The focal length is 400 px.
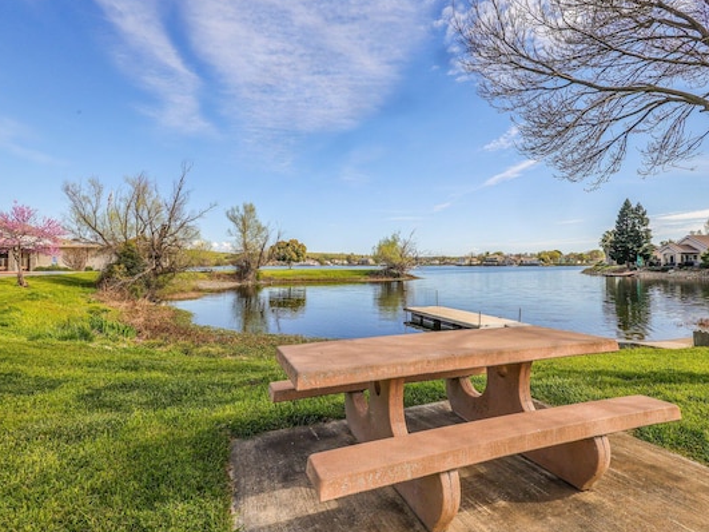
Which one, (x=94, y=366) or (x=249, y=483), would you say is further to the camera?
(x=94, y=366)

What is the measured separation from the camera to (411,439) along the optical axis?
2009mm

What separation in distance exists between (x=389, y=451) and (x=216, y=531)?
3.10ft

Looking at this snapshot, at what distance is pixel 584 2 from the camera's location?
4.80 metres

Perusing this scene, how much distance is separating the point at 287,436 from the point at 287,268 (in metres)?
61.2

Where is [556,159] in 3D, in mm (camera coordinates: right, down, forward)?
(3280, -1720, 6324)

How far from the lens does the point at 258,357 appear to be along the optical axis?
30.1 ft

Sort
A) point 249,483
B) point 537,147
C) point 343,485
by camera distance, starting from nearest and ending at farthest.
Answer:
point 343,485 < point 249,483 < point 537,147

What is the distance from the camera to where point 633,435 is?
10.0 feet

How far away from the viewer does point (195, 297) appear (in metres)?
29.0

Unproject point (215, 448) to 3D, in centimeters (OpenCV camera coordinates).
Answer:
(-100, 132, 291)

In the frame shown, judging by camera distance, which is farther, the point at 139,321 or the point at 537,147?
the point at 139,321

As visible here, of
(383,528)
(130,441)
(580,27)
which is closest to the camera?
(383,528)

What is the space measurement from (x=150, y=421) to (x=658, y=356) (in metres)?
7.31

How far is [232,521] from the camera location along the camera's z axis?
208 cm

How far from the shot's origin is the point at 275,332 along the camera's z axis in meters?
15.6

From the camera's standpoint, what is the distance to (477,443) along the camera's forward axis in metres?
1.89

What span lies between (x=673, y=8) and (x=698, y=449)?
5.00 metres

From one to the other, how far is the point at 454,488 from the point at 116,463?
7.15 ft

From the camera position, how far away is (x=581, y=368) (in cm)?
562

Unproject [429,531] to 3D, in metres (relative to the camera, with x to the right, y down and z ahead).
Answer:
(0.38, 1.32, 1.97)

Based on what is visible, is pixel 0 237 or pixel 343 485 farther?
pixel 0 237

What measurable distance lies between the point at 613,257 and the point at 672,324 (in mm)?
47899
